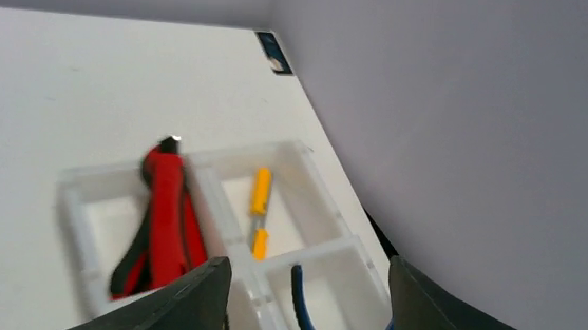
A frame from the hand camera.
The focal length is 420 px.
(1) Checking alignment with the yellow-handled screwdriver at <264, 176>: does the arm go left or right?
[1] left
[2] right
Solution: 1
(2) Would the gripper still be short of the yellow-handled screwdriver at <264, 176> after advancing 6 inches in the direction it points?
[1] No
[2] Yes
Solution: 2
